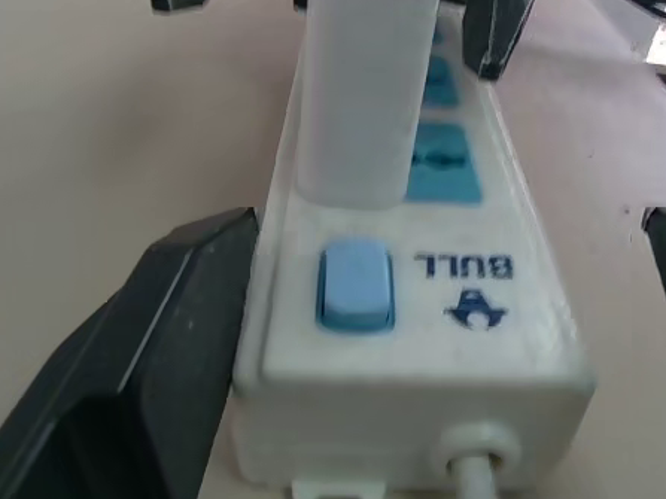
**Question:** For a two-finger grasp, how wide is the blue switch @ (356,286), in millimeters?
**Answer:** 12 mm.

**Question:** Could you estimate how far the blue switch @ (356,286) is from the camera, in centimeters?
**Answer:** 9.3 cm.

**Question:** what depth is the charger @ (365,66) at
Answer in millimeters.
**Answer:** 98 mm.

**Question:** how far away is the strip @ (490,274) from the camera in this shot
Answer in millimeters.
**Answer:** 105 mm.

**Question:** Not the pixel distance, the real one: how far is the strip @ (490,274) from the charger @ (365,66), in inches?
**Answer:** 1.7 in.

